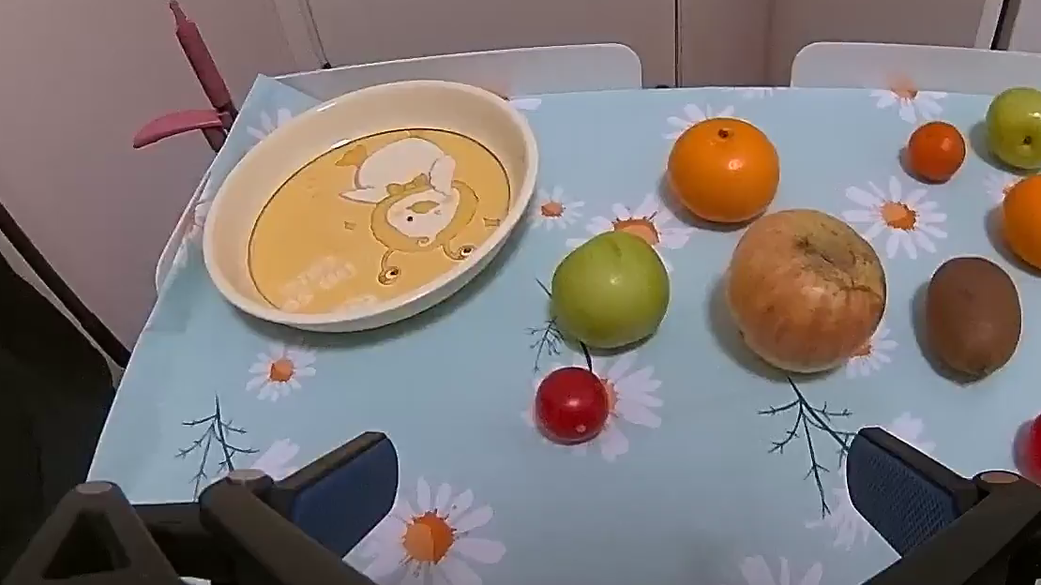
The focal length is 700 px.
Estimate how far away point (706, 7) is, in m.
1.340
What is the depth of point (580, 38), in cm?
139.5
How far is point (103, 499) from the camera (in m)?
0.075
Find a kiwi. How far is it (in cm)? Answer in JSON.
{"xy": [972, 311], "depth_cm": 29.8}
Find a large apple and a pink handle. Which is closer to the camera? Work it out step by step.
Large apple: at (608, 282), depth ≈ 30.5 cm
Pink handle: at (180, 121), depth ≈ 57.1 cm
Comparison: 30.5 < 57.1
Closer: large apple
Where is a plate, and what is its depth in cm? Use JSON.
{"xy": [368, 210], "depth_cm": 39.9}
